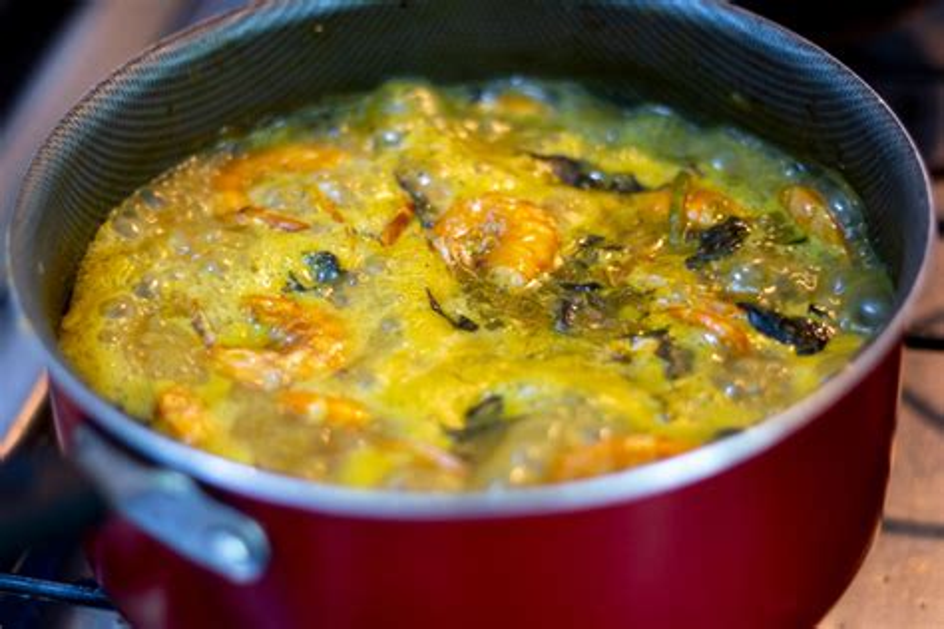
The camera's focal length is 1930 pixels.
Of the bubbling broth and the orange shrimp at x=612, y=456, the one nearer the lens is the orange shrimp.
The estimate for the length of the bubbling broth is 20.1 centimeters.
